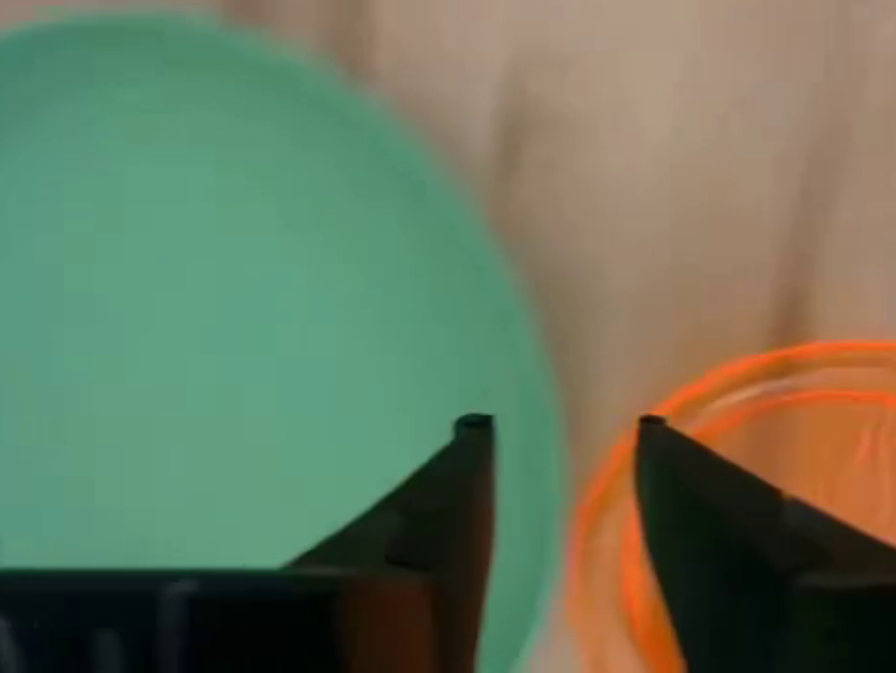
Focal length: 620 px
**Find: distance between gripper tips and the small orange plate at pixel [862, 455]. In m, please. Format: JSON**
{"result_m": 0.115}

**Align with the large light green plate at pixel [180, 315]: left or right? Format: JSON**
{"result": "left"}

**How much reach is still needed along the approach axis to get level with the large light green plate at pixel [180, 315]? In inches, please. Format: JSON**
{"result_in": 4.1}

